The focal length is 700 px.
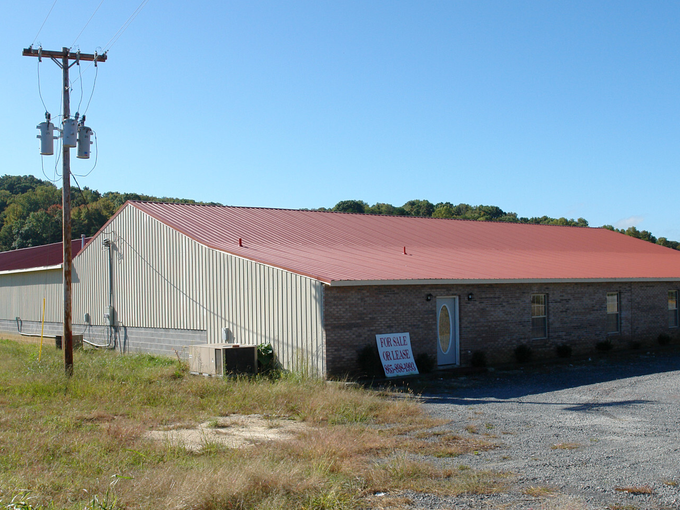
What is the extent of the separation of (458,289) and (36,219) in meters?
70.7

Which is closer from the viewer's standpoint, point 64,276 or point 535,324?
point 64,276

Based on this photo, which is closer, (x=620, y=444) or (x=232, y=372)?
(x=620, y=444)

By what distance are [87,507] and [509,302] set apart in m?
15.2

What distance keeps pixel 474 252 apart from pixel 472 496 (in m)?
18.1

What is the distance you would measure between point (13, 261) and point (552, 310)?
2811 cm

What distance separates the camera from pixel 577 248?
97.2 feet

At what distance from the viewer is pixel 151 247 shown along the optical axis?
21.6 m

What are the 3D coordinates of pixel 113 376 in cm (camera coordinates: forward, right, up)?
(1639, -531, -285)

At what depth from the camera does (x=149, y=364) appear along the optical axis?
18.9 meters

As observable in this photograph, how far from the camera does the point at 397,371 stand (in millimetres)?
16196

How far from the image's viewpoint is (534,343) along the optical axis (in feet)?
65.2

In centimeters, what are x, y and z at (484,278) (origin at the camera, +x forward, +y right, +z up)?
(1819, 375, -63)

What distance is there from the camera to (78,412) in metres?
11.7

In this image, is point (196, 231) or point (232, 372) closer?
point (232, 372)

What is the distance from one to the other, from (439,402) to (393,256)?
26.4 ft

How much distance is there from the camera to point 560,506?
247 inches

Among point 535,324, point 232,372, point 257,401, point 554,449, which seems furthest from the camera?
point 535,324

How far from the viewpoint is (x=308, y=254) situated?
765 inches

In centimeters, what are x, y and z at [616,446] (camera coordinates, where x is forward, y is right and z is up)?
(905, 362, -251)

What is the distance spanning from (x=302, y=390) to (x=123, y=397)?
3.45 meters

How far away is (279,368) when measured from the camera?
652 inches

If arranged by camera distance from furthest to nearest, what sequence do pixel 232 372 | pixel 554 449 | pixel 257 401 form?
pixel 232 372 > pixel 257 401 > pixel 554 449
